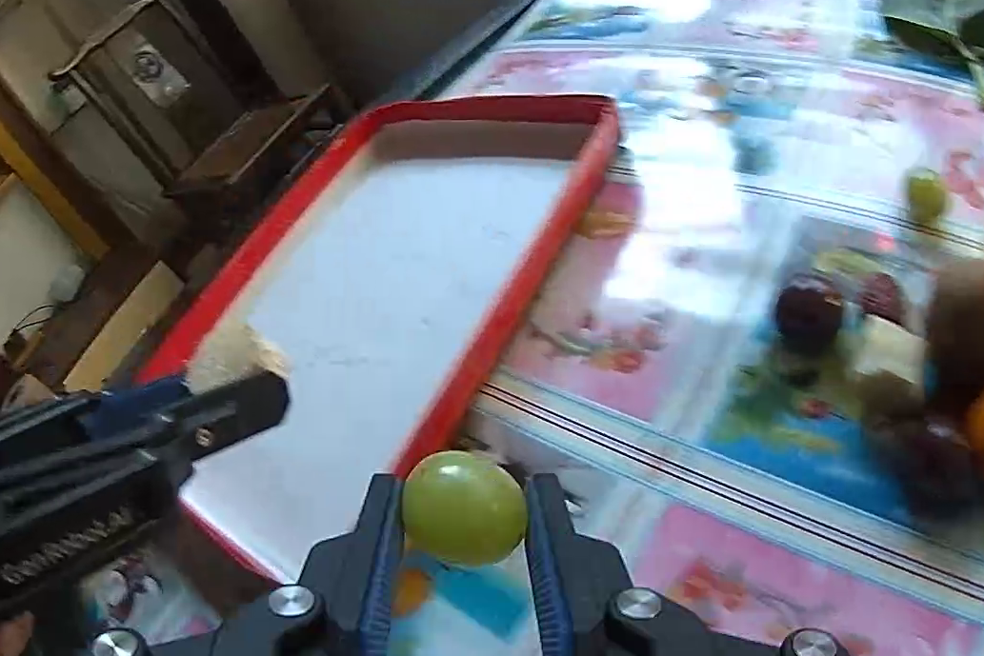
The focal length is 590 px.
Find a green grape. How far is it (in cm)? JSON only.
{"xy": [464, 507], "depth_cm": 10.7}
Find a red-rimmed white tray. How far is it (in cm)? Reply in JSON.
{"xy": [395, 271], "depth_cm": 31.9}
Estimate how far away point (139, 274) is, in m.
1.575
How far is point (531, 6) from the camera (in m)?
0.508
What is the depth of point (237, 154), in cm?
137.7
